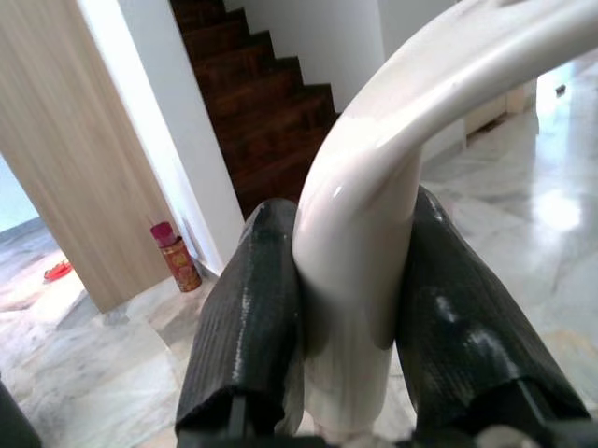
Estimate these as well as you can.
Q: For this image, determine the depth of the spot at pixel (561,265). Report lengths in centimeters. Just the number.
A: 114.2
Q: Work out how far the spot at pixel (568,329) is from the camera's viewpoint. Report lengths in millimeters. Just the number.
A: 958
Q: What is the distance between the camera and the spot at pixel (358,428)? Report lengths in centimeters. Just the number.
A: 9.4
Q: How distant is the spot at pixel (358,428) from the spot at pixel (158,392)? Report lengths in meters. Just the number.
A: 1.173
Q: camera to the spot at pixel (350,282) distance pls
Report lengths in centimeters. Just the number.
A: 6.3
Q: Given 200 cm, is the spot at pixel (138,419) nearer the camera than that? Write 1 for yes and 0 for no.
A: 1
